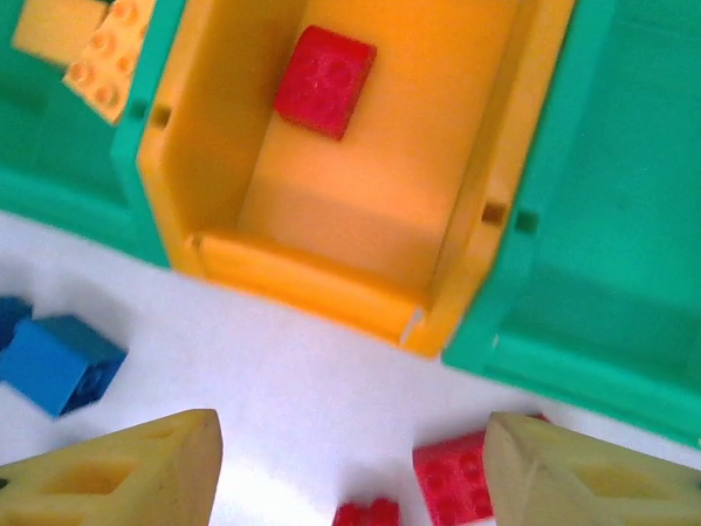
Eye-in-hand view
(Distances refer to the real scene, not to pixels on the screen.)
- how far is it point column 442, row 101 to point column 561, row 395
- About 139 millimetres.
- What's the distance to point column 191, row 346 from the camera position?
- About 233 millimetres.
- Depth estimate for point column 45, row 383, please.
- About 208 millimetres.
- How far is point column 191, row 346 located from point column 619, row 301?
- About 206 millimetres.
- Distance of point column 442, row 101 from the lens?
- About 217 millimetres.
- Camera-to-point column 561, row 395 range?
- About 179 millimetres.
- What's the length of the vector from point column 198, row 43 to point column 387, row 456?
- About 192 millimetres.
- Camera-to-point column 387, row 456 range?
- About 220 millimetres.
